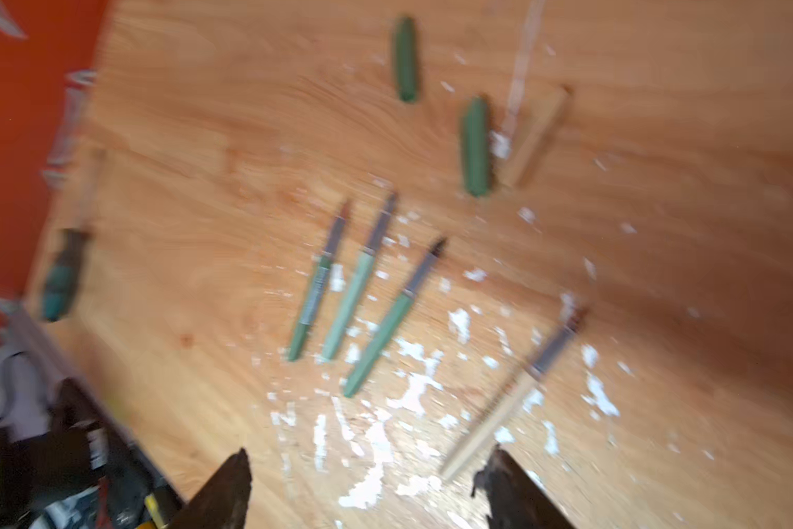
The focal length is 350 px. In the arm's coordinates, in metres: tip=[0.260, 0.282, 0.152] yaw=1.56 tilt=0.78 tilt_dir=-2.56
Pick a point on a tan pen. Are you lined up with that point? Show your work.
Tan pen: pixel (512, 395)
Going straight down, the gripper lands at: (478, 396)
Error right in the image ≈ 0.020 m
Error up in the image ≈ 0.002 m
Image right, in the arm's axes = (cos(yaw), sin(yaw)) = (cos(1.56), sin(1.56)) = (0.011, 1.000)
Image up, in the arm's axes = (-sin(yaw), cos(yaw)) = (-1.000, 0.011)
Move = error right × image right + error up × image up = 0.020 × (0.011, 1.000) + 0.002 × (-1.000, 0.011) = (-0.002, 0.020) m
Target = tip + move = (0.260, 0.282) + (-0.002, 0.020) = (0.258, 0.302) m
Length of the move = √((-0.002)² + 0.020²) = 0.02010 m
Lined up (within 0.02 m)? 0.02010 ≥ 0.02, so no
